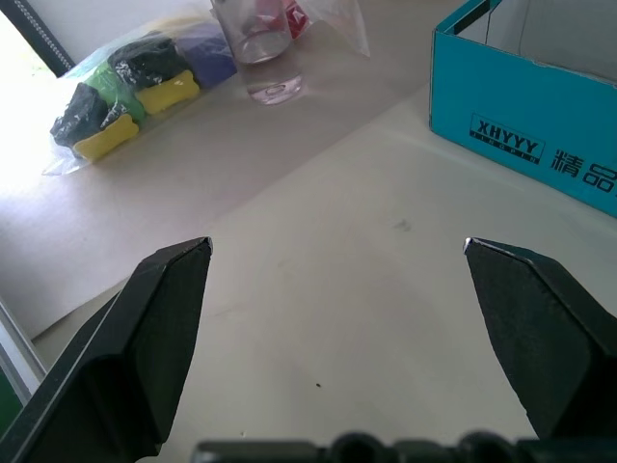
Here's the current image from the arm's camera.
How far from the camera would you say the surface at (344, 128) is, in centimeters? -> 36.6 centimeters
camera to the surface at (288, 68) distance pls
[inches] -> 15.6 inches
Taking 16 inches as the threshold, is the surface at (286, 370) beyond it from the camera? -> no
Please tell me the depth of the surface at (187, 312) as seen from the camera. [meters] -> 0.084 meters
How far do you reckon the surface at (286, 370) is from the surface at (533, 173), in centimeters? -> 22.7 centimeters
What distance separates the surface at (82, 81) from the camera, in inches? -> 16.2 inches
